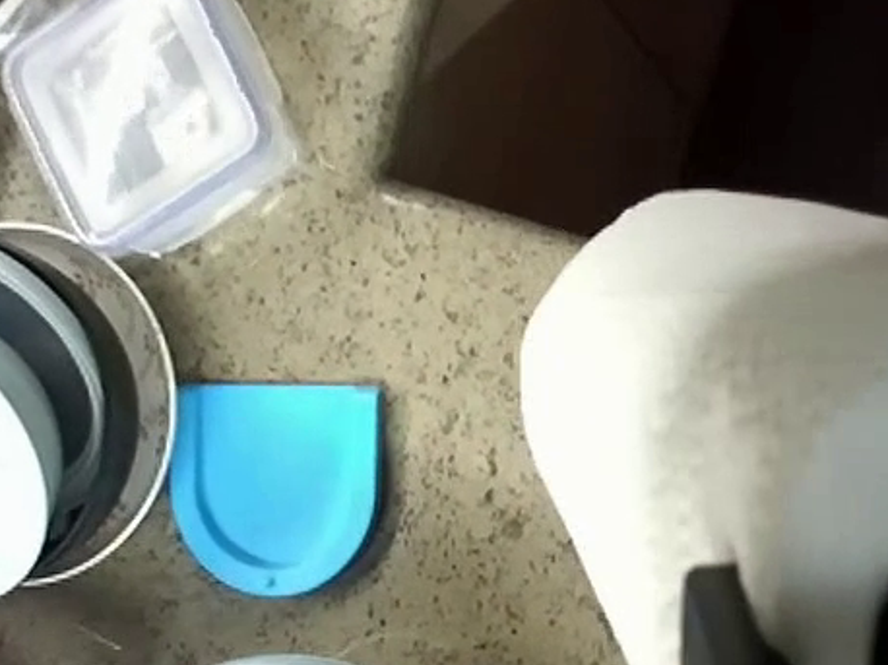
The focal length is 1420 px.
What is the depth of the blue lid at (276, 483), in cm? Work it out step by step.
Actual size ≈ 10.1 cm
Opposite edges: (275, 596), (278, 387)
Size in the image = √((278 - 275)² + (596 - 387)²) = 209 px
Depth = focal length × actual size / size in the image = 1420 × 10.1 / 209 = 68.6 cm
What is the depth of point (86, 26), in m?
0.641
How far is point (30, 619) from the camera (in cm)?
73.5
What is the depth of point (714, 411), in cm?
19.0
